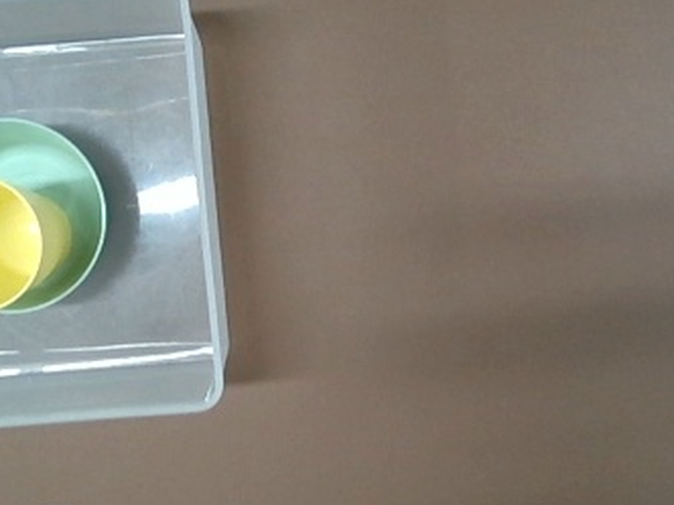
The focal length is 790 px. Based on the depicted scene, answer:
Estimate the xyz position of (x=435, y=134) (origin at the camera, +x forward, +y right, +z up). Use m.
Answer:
(0.528, 0.066, 0.079)

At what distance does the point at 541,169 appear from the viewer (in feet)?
1.737

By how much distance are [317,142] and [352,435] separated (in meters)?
0.201

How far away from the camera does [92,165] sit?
0.532 metres

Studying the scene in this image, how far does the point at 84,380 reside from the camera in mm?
513

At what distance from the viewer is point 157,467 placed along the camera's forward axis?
0.543 metres

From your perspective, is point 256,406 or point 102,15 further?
point 256,406

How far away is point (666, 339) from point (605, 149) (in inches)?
5.47

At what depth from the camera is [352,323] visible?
536 mm

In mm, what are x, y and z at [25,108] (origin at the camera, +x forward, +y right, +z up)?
(529, -207, 96)

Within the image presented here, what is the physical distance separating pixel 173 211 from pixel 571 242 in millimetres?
270

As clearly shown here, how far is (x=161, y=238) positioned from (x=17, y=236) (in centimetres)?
9.1

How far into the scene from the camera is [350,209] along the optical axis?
1.744 ft

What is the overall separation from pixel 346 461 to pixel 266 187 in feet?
0.642

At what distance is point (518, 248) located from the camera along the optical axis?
1.748 feet

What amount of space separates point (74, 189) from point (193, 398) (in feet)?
0.577

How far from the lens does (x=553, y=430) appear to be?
1.773 feet

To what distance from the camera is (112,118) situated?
528 mm

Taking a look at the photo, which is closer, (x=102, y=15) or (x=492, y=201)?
(x=102, y=15)

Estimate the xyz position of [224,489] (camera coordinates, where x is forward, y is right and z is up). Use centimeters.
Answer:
(54.4, -7.7, -16.4)

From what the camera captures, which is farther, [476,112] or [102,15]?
[476,112]
